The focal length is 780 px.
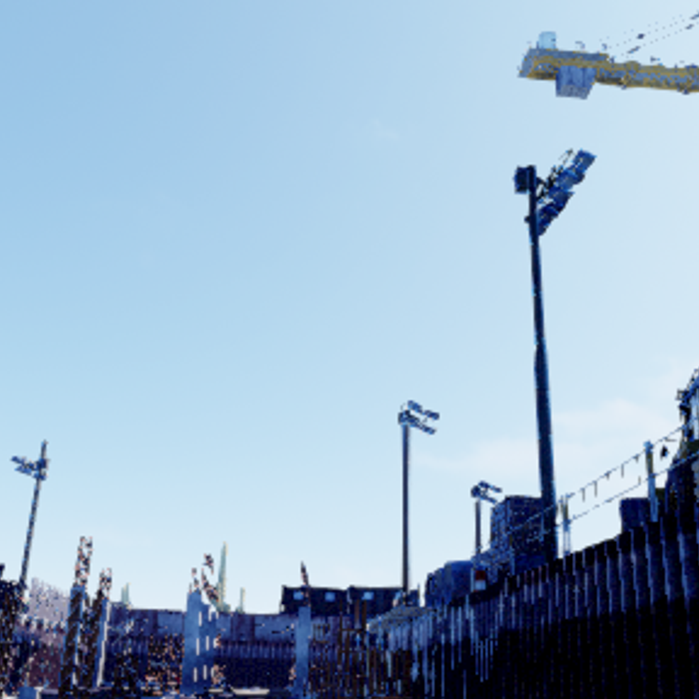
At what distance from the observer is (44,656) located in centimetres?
4646

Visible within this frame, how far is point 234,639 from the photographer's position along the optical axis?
61.9 metres

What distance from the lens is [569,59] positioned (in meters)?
68.1

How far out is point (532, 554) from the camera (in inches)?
845

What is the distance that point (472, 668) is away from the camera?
21.4 m

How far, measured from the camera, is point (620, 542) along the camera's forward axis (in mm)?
12687

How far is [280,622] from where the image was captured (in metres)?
62.8

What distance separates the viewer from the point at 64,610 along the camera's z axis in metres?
53.1
